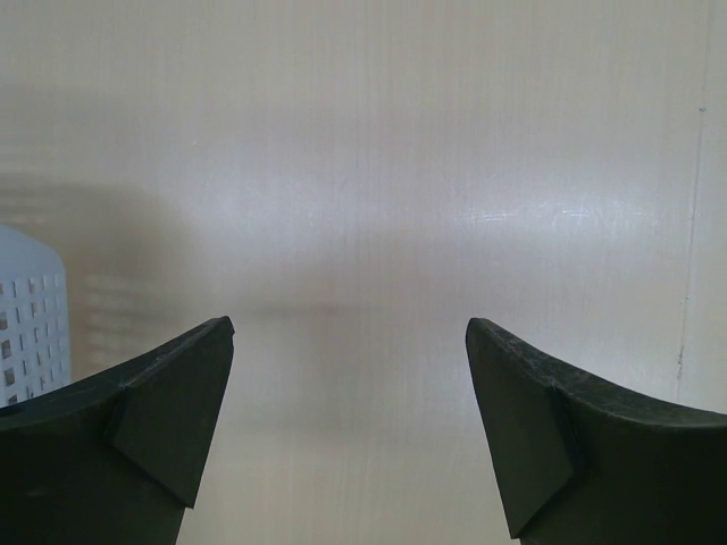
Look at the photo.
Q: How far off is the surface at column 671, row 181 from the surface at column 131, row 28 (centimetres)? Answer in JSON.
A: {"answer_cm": 30.0}
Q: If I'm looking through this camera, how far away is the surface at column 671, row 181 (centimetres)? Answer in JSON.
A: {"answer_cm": 24.3}
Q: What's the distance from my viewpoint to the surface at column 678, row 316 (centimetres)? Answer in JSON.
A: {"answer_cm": 24.8}
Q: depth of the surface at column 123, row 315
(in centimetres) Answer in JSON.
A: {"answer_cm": 23.5}
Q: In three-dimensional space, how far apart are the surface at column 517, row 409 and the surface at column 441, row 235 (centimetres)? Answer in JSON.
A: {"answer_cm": 14.7}
